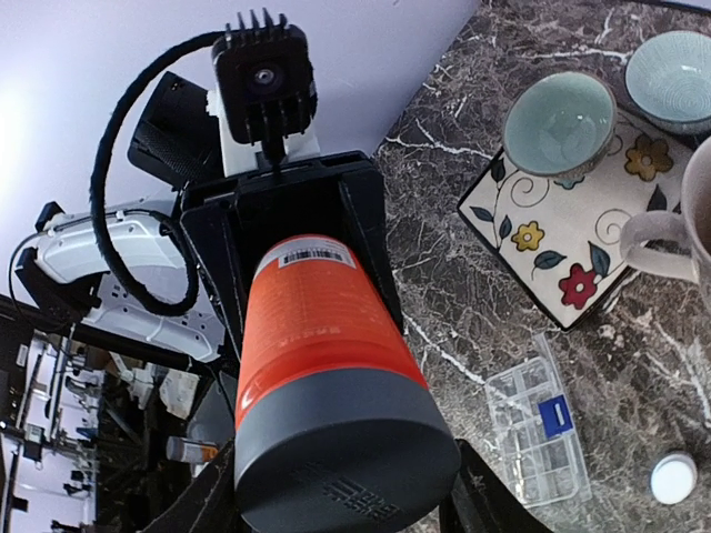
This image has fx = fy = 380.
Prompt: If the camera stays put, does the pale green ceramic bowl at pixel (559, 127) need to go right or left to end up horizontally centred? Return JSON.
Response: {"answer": "left"}

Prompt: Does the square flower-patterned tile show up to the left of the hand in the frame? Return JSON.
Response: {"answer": false}

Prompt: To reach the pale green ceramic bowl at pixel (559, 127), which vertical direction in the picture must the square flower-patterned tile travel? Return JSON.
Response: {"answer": "up"}

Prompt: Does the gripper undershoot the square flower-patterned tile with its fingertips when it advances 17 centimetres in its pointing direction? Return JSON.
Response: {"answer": true}

